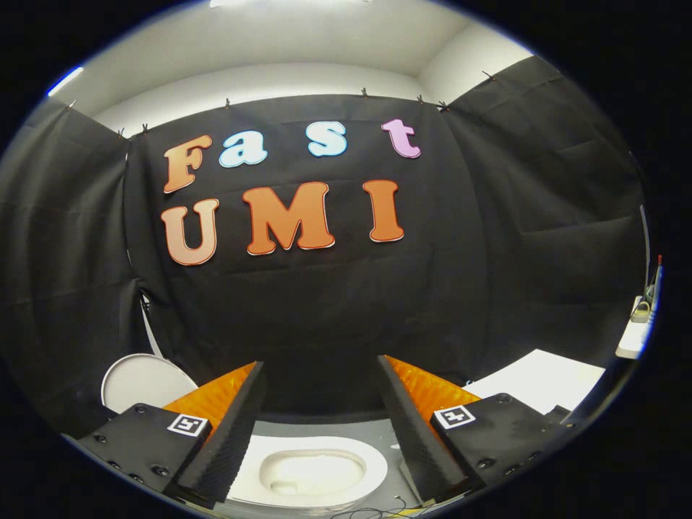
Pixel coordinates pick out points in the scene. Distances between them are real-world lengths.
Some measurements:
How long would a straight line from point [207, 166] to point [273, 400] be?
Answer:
Roughly 146.3 cm.
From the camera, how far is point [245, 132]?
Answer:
Roughly 99.6 cm.
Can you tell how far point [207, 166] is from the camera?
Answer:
Roughly 94.6 cm.
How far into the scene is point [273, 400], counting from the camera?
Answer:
Roughly 103.1 cm.
